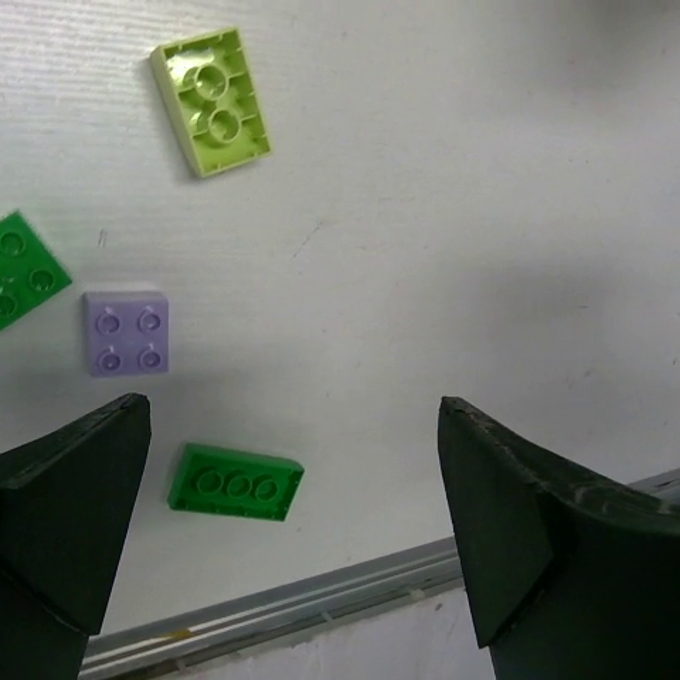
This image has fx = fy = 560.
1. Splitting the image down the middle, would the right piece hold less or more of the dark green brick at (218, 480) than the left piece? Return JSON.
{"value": "less"}
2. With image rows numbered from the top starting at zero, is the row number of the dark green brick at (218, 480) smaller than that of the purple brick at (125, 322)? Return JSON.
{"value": "no"}
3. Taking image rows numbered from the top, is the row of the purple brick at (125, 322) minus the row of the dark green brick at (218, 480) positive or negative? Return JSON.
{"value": "negative"}
